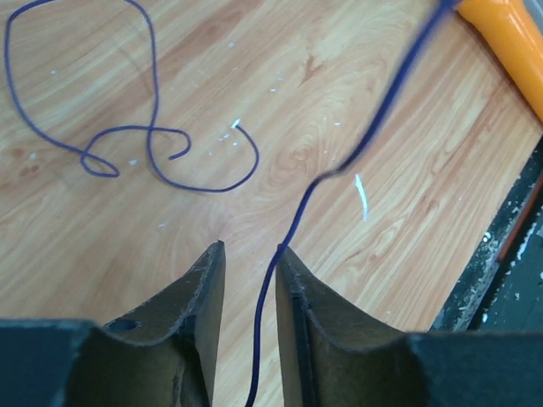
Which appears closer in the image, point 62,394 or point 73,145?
point 62,394

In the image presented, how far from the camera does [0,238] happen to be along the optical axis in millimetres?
186

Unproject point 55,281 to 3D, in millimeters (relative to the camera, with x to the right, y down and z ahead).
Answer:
(-114, 41, 194)

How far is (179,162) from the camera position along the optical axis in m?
0.230

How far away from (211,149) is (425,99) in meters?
0.192

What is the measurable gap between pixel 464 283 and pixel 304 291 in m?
0.272

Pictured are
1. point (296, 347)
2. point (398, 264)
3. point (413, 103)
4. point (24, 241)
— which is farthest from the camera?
point (413, 103)

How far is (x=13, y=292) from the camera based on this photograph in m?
0.186

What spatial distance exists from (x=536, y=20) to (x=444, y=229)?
0.719 ft

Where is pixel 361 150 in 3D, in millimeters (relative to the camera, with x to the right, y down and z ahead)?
(67, -39, 288)

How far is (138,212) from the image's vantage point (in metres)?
0.216

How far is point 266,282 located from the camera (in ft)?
0.797

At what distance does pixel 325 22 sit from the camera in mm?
288

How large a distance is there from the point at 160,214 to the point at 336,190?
12.5 centimetres

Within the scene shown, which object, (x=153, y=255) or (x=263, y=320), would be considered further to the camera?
(x=263, y=320)

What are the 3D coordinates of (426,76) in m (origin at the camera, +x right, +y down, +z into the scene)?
(0.130, -0.107, 0.327)

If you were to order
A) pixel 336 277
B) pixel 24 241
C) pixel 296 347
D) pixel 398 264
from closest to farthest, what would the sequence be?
pixel 296 347, pixel 24 241, pixel 336 277, pixel 398 264

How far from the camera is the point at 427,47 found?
33.1cm

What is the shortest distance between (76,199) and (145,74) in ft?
0.278

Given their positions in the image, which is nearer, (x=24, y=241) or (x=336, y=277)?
(x=24, y=241)

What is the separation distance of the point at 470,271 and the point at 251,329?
19.9 centimetres

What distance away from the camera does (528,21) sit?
33.2 cm

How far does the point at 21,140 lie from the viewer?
0.641ft
